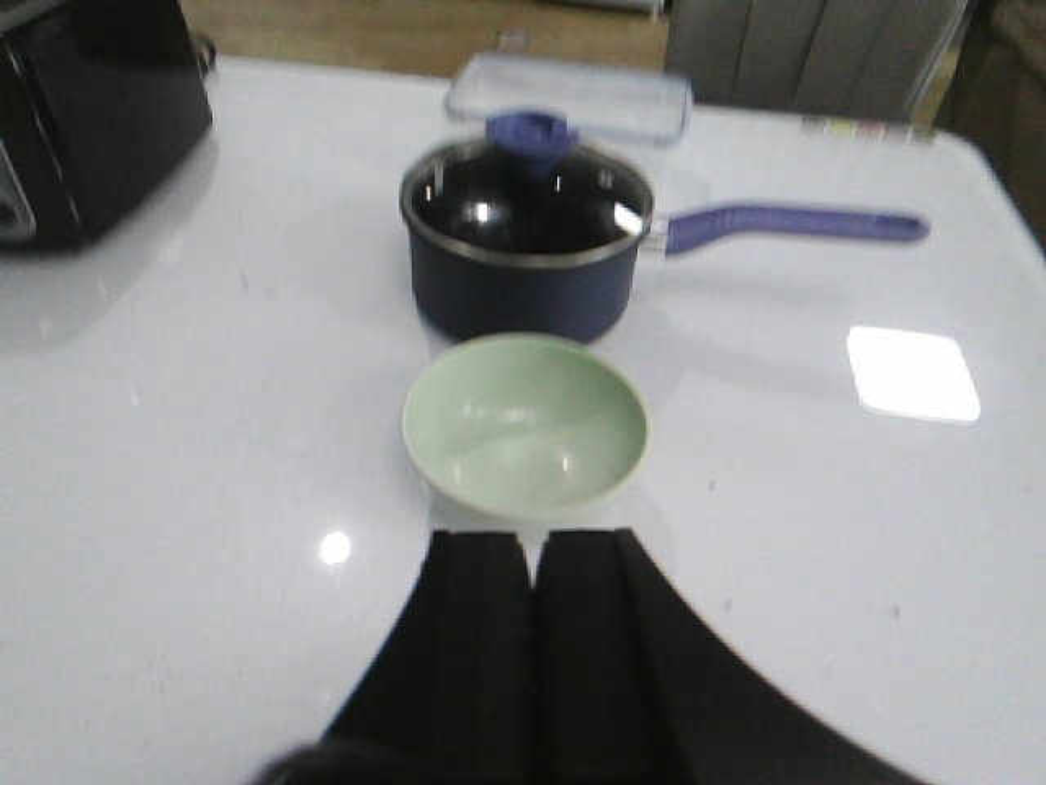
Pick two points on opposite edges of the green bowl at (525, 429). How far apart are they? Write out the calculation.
Actual size ≈ 13.3 cm
Edges: (402, 426), (646, 426)
Size in the image = 646 - 402 = 244 px
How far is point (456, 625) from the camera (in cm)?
9.0
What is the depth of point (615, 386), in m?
0.467
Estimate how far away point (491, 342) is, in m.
0.477
